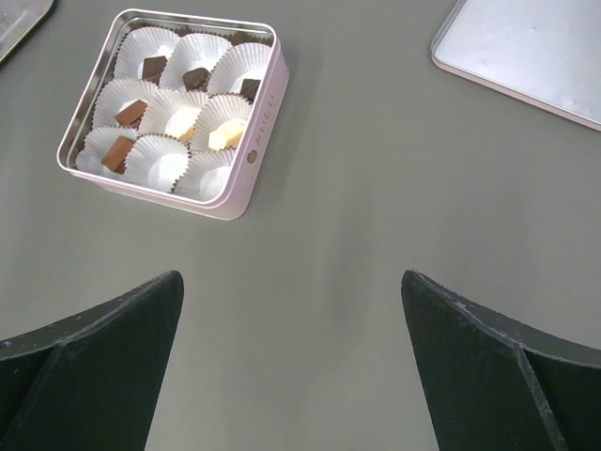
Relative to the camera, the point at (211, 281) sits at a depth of 347 mm.
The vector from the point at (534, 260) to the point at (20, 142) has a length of 557 mm.
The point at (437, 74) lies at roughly 354 mm from the camera.
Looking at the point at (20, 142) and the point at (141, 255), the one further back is the point at (20, 142).
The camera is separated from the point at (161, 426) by 325 mm.
